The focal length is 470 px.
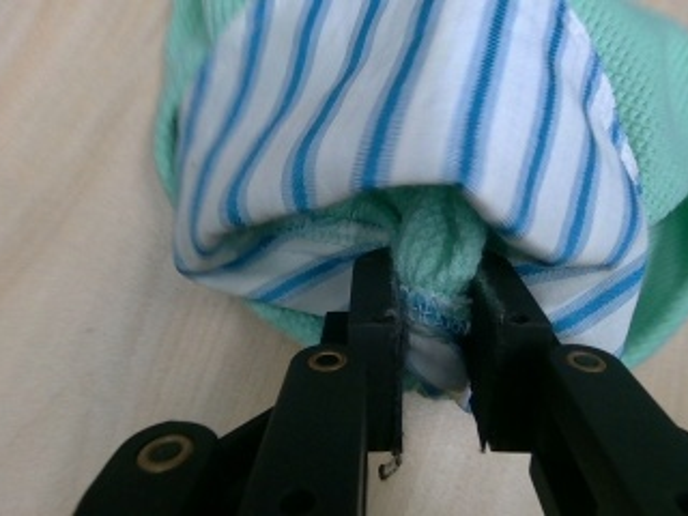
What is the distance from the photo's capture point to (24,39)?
0.447ft

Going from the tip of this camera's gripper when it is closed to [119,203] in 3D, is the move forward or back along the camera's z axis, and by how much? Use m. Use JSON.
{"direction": "forward", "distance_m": 0.019}

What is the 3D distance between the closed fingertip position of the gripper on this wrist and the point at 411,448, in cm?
4.7

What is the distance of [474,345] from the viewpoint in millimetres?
86

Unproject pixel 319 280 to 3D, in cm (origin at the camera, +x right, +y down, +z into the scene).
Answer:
(-0.5, 0.5, 9.9)

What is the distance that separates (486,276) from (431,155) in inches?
1.06

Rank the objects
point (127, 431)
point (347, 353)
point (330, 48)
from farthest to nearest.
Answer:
point (127, 431) → point (330, 48) → point (347, 353)

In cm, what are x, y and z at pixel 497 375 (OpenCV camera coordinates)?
(2.5, 1.9, 7.4)

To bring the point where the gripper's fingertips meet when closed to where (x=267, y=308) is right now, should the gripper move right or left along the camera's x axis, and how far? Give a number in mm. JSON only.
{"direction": "left", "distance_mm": 37}

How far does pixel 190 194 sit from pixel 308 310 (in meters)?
0.034

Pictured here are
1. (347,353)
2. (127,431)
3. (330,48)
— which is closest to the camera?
(347,353)

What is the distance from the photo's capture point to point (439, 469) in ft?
0.413

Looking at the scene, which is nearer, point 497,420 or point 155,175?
point 497,420

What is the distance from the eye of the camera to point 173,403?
125mm

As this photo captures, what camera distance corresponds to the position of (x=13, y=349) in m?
0.125

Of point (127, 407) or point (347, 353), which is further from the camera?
point (127, 407)

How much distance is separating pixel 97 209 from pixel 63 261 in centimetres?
1.6

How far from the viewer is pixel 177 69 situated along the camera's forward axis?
12.7 cm

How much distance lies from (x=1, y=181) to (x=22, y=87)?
1.05 inches

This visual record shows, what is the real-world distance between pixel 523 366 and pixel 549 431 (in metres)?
0.010

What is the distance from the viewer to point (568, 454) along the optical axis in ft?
0.204

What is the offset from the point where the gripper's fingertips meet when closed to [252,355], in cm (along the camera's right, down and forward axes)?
(-4.4, 1.9, 1.5)

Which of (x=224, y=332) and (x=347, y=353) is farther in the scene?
(x=224, y=332)

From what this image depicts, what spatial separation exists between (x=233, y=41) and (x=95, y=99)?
0.161ft

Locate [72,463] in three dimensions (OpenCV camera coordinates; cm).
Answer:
(-6.7, 5.1, 12.2)

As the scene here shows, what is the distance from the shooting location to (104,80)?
0.136 metres

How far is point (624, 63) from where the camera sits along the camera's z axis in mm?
93
